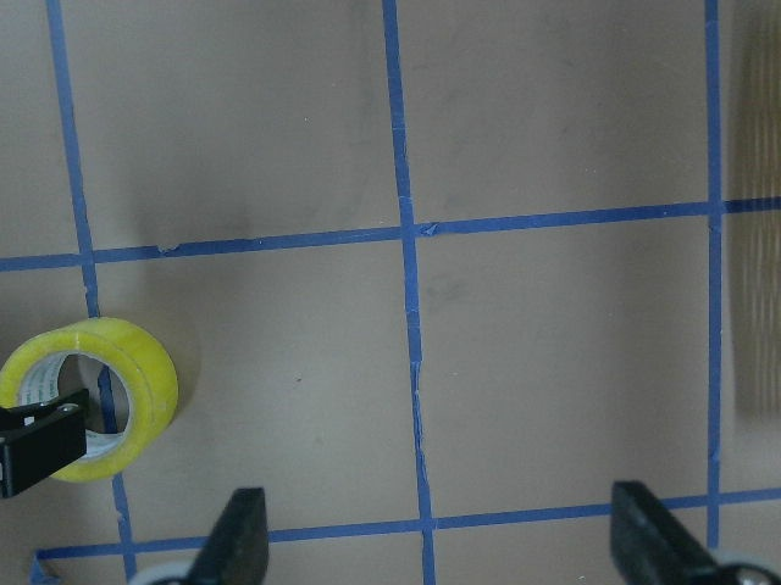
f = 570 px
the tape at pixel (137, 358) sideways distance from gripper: 0.19 m to the left
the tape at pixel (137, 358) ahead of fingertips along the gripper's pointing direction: 0.24 m
